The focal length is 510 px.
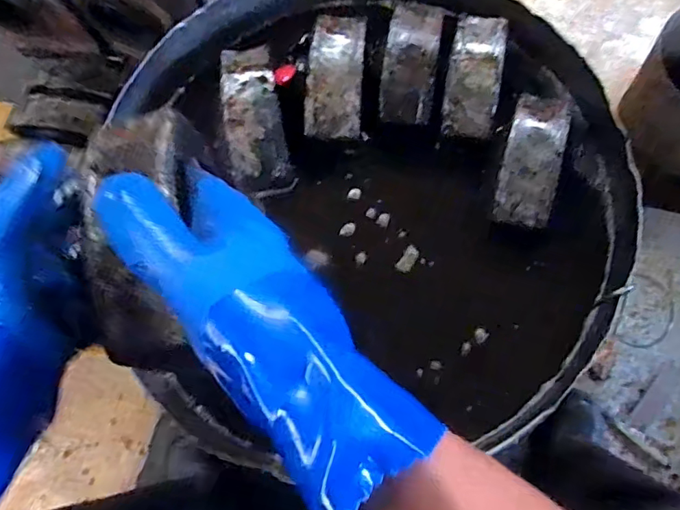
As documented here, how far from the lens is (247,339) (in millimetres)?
237

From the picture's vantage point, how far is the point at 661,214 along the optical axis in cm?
83.1

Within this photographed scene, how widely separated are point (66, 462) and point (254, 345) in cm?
85.4

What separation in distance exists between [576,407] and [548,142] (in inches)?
17.45

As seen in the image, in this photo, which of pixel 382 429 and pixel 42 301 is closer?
pixel 382 429

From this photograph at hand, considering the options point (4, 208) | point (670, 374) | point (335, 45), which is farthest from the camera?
point (670, 374)

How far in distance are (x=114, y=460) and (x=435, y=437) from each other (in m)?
0.847

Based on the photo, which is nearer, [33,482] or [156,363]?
[156,363]

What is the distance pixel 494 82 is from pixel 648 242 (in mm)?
499

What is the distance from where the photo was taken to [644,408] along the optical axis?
0.811 meters

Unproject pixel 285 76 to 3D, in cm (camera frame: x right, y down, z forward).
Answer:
(-5.7, -19.5, 57.1)

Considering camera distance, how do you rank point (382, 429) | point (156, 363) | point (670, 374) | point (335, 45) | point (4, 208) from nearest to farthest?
1. point (382, 429)
2. point (4, 208)
3. point (156, 363)
4. point (335, 45)
5. point (670, 374)

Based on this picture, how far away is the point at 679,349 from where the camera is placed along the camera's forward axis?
2.740 feet

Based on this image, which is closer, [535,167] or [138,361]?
[138,361]

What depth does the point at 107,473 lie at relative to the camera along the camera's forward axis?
92.3 cm

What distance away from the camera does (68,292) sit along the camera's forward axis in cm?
31.6

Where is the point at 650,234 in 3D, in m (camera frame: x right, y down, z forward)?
(0.540, -0.035, 0.836)

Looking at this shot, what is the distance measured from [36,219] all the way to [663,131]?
0.914 metres

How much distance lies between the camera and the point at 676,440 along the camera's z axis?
81.1cm

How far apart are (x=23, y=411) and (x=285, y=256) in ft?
0.558

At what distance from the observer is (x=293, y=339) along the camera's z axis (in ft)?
0.763

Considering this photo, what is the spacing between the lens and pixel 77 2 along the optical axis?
774mm

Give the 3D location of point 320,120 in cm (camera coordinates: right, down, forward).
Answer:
(-2.0, -15.1, 58.3)
